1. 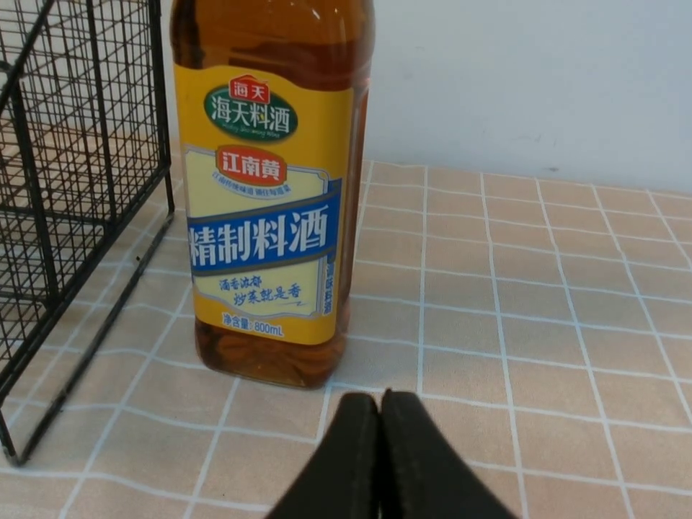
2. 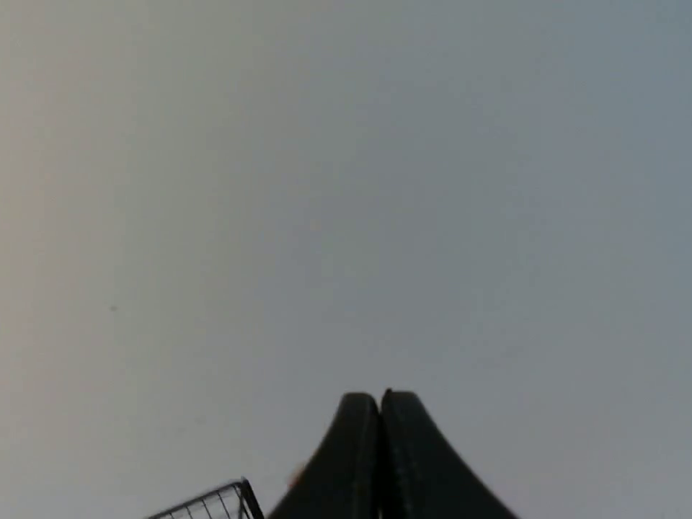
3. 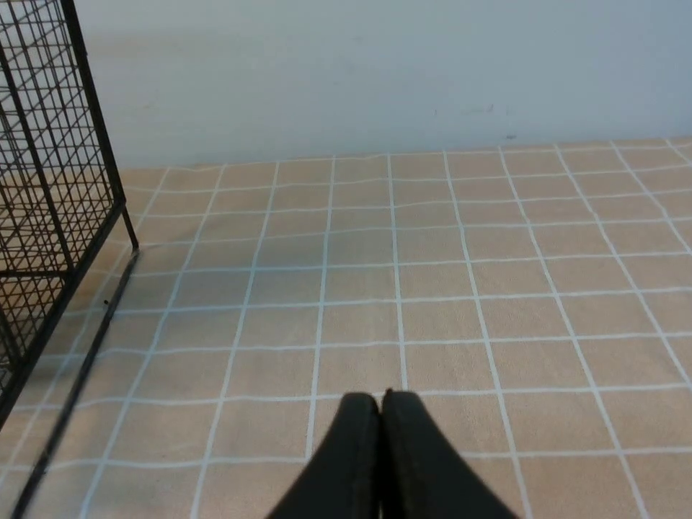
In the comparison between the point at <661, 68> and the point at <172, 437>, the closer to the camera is the point at <172, 437>.
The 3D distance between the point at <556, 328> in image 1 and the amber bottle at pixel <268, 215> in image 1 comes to 8.2 in.
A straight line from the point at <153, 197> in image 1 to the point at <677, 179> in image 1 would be 18.1 in long.
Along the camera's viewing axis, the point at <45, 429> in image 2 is 17.5 in out.
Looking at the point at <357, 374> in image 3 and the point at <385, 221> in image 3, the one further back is the point at <385, 221> in image 3.
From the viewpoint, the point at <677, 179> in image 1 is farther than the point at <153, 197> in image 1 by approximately 3.4 in.
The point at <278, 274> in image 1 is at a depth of 12.5 in.
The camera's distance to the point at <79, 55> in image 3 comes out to 15.0 in.
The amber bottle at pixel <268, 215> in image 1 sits 11.9 in from the camera.
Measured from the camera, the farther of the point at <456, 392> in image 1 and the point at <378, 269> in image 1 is the point at <378, 269> in image 1.
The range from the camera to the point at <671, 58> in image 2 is 17.9 in.
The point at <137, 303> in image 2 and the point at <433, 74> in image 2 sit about 9.9 in from each other.
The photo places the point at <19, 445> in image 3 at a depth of 13.2 in.
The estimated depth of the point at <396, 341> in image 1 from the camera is 15.3 in.
